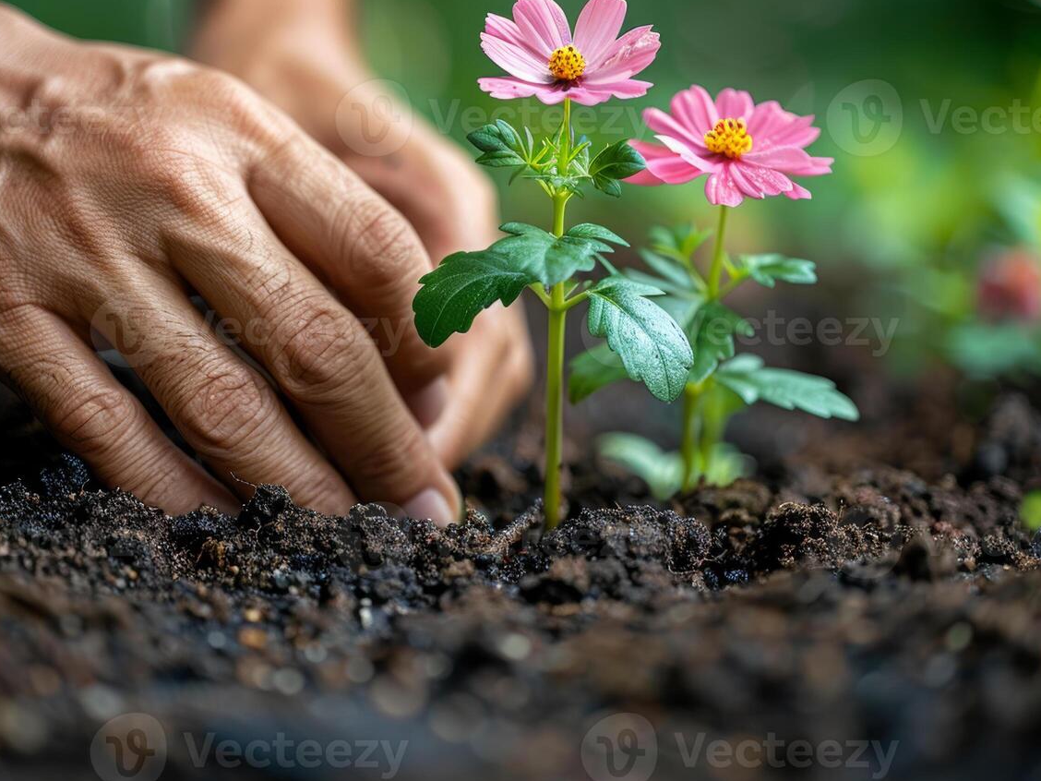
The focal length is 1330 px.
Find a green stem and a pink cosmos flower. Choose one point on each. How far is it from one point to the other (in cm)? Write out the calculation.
Green stem: pixel (557, 378), depth: about 41.9 cm
Pink cosmos flower: pixel (730, 147), depth: about 40.7 cm
Offset in the image plane: about 8.8 cm
Depth offset = 41.9 - 40.7 = 1.2 cm
Total distance = sqrt(offset in the image plane^2 + depth offset^2) = sqrt(8.8^2 + 1.2^2) = 8.9 cm
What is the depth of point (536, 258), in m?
0.37
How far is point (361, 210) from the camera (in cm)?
43.9
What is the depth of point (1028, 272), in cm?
62.8
